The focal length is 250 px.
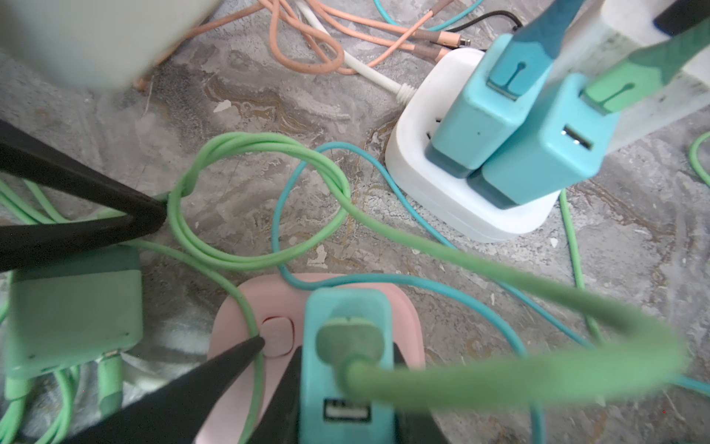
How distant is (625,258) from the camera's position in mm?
165

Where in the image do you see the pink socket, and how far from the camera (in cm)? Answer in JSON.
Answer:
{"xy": [234, 303], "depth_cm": 11.3}

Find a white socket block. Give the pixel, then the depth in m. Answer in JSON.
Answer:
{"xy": [434, 184], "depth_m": 0.136}

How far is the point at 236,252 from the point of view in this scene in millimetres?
148

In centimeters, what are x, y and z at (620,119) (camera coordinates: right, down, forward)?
(12.6, -4.0, 11.0)

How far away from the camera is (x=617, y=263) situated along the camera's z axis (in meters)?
0.16

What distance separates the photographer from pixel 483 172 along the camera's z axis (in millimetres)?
120

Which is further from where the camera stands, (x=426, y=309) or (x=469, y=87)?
(x=426, y=309)

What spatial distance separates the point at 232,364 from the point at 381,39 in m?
0.22

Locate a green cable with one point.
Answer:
[250,138]

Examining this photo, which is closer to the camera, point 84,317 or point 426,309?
point 84,317

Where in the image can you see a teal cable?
(330,145)

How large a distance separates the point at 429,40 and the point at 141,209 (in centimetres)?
20.4

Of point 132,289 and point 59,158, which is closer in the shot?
point 59,158

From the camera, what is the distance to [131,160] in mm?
158

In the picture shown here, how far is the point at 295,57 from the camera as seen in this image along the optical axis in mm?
186

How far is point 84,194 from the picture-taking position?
0.307 feet

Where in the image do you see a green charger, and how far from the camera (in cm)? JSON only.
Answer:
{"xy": [76, 303], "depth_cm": 10.7}

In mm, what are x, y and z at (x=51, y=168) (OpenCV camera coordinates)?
(-96, -15, 83)

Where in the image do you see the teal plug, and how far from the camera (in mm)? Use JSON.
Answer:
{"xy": [347, 303], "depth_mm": 71}

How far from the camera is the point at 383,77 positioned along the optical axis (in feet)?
0.54

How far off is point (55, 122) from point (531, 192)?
27.8 cm

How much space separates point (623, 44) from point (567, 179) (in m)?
0.05
